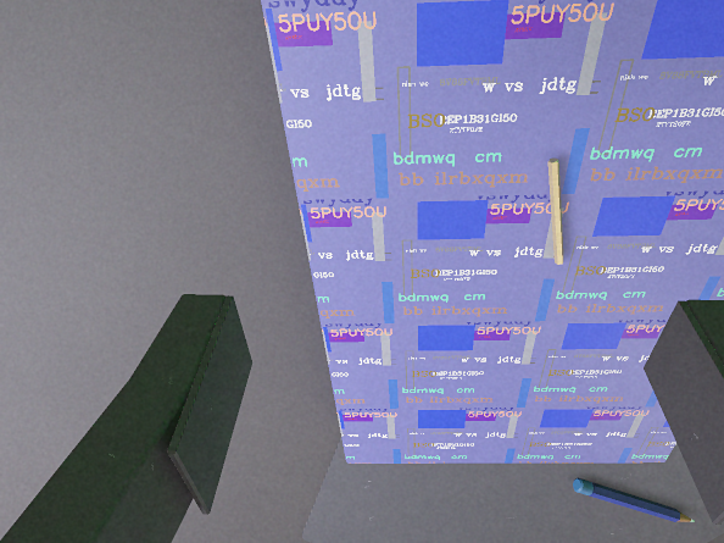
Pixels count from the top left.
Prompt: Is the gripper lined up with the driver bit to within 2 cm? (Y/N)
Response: N

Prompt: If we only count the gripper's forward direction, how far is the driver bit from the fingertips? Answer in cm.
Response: ~6.7 cm

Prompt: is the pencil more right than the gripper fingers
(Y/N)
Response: Y

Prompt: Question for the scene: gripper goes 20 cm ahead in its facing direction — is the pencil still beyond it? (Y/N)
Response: N

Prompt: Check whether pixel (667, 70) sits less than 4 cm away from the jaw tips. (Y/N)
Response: N

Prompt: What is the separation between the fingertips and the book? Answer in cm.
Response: ~7.2 cm

